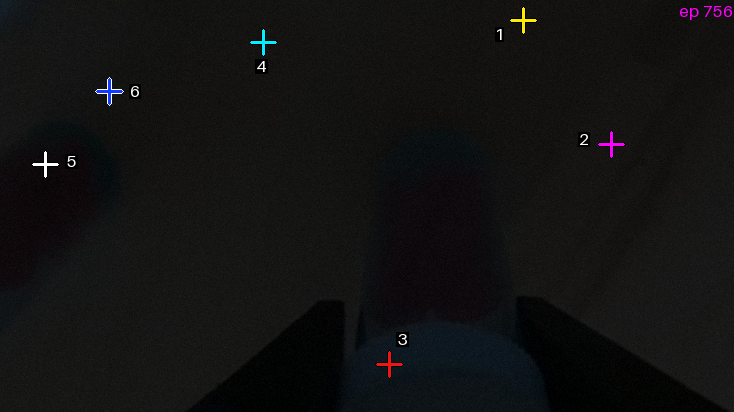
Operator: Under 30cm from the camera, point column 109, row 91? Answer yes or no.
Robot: Yes
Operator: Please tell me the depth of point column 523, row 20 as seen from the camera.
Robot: Measured from the camera, point column 523, row 20 is 13.0cm away.
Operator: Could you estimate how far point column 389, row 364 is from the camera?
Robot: The estimated depth of point column 389, row 364 from the camera is 8.2cm.
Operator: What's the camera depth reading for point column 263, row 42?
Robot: Point column 263, row 42 is at a depth of 13.4cm.
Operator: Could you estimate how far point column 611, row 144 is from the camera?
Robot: Judging by eye, point column 611, row 144 is 18.4cm from the camera.
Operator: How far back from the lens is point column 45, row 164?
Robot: Point column 45, row 164 lies at roughly 13.1cm from the camera.
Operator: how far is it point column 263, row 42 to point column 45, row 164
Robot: The distance separating point column 263, row 42 and point column 45, row 164 is roughly 4.6cm.
